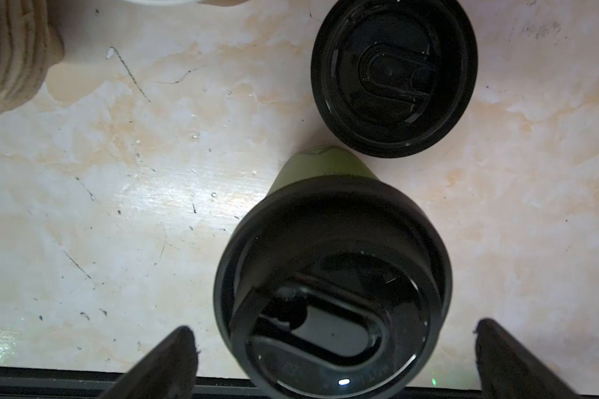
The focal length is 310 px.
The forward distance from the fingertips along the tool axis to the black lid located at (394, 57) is 12.6 centimetres.
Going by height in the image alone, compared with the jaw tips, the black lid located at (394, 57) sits higher.
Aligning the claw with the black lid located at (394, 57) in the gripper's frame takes 3.3 centimetres right and 6.1 centimetres up.
